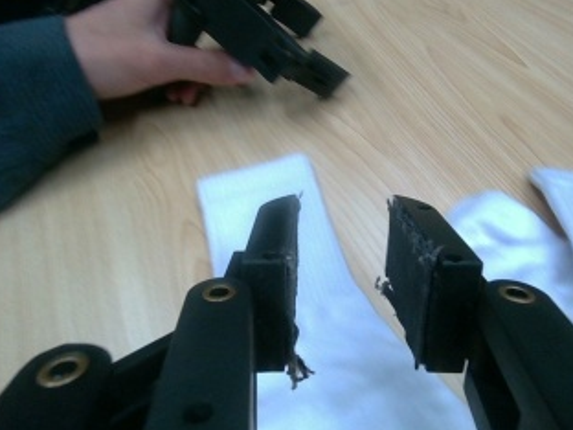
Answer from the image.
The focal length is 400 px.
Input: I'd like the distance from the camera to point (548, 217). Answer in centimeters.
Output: Somewhere near 22.4 cm.
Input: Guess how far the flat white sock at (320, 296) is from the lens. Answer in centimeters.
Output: 20.5 cm.
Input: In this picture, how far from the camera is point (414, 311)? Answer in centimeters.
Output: Estimated at 8.3 cm.
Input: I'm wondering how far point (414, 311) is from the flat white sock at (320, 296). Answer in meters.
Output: About 0.124 m.
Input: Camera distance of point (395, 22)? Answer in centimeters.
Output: Approximately 34.5 cm.
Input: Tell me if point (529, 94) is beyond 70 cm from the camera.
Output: No
